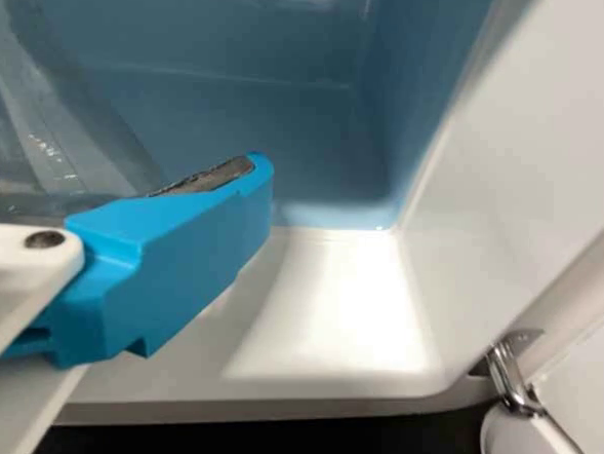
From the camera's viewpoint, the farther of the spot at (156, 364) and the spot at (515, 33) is the spot at (156, 364).
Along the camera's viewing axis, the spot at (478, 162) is 15 centimetres out.
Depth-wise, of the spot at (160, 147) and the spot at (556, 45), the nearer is the spot at (556, 45).
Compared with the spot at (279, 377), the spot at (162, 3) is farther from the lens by 9 centimetres.
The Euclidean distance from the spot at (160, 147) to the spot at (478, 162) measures 17 centimetres.
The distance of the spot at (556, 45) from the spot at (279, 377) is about 14 centimetres.
